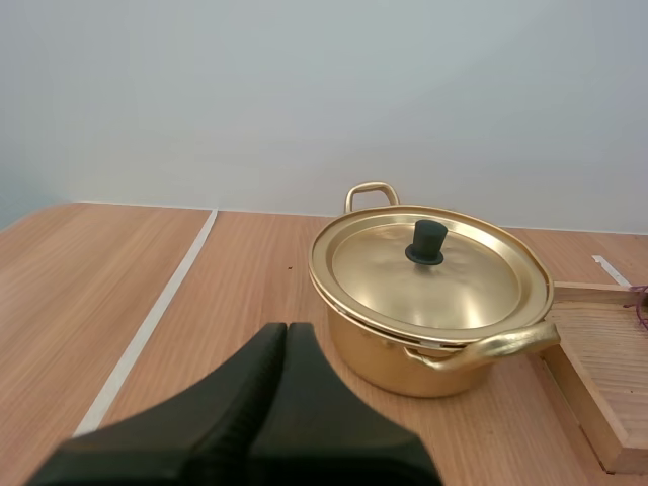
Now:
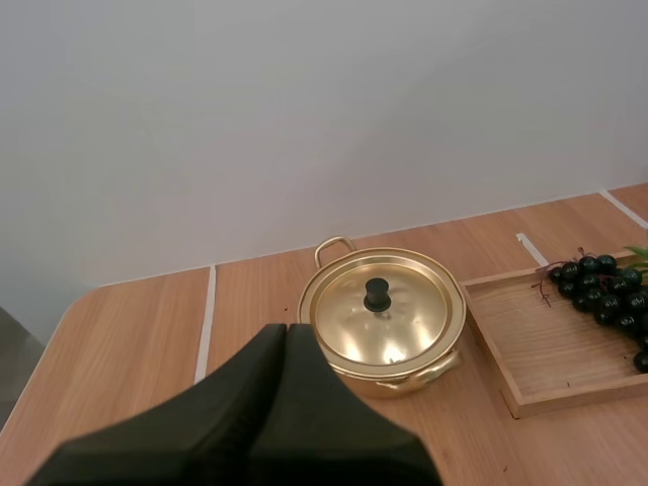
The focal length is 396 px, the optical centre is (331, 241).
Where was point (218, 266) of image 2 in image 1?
[221, 212]
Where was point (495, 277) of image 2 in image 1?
[574, 285]
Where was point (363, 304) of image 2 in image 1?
[405, 252]
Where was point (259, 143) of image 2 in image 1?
[312, 59]
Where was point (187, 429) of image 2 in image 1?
on the gripper
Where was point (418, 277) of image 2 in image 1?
[482, 249]
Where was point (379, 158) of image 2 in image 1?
[446, 119]
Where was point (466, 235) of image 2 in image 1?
[529, 244]
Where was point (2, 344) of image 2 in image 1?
out of view
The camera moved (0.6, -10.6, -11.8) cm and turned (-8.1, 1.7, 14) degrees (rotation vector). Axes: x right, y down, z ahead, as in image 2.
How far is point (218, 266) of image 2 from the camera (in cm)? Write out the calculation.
In image 1: (221, 212)
Lens distortion: small
With the camera's turn undone = (221, 212) rotated by (8.1, -1.7, -14) degrees = (196, 185)
Parallax in y = 185 - 266 = -81 px
Pixels from centre = 185 - 241 = -56 px
Depth = (focal length × move down - pixels from centre × move ahead) / parallax = (396 × (-10.6) - (-56) × (-11.8)) / (-81) = (-4197.6 - 660.8) / (-81) = -4858.4 / (-81) = 60.0 cm
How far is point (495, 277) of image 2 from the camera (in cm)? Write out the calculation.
In image 1: (574, 285)
Lens distortion: small
With the camera's turn undone = (574, 285) rotated by (8.1, -1.7, -14) degrees = (556, 171)
Parallax in y = 171 - 277 = -106 px
Pixels from centre = 171 - 241 = -70 px
Depth = (focal length × move down - pixels from centre × move ahead) / parallax = (396 × (-10.6) - (-70) × (-11.8)) / (-106) = (-4197.6 - 826) / (-106) = -5023.6 / (-106) = 47.4 cm
